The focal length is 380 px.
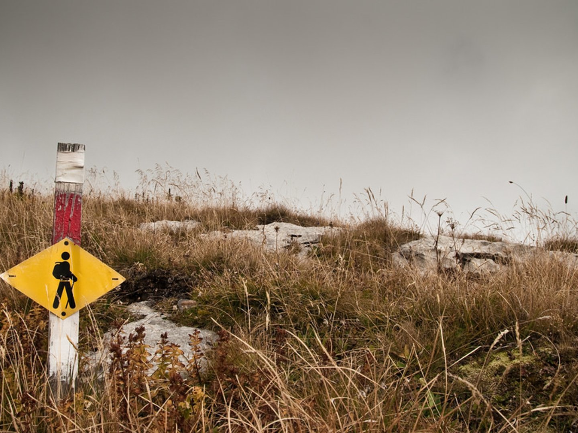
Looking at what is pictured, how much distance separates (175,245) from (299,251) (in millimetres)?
1764

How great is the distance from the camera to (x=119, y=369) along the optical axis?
188 centimetres

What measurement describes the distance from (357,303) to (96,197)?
630 centimetres

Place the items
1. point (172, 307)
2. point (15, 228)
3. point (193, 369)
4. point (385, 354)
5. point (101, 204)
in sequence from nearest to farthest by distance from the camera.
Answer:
point (193, 369) → point (385, 354) → point (172, 307) → point (15, 228) → point (101, 204)

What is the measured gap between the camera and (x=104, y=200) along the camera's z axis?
7367 mm

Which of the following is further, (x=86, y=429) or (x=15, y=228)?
(x=15, y=228)

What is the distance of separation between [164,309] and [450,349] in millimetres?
2320

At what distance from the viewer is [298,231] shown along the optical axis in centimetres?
670

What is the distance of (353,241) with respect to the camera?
5652 millimetres

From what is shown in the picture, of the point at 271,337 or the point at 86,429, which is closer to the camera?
the point at 86,429

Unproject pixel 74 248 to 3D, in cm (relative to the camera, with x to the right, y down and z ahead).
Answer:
(-118, 18, 201)

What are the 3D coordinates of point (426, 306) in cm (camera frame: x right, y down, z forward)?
(101, 67, 290)

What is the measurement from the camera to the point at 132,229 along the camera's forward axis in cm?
464

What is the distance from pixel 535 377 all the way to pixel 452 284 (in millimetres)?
1084

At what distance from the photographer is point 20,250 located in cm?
396

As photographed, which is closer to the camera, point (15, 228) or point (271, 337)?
point (271, 337)

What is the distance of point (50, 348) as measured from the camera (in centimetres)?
194

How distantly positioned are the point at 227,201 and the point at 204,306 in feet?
15.1

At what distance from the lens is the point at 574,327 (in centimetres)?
267

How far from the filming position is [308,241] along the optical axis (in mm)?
6139

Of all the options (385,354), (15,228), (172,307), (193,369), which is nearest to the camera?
(193,369)

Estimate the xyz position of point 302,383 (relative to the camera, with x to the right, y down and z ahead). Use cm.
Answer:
(7, 93, 211)

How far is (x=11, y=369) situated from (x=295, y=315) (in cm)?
190
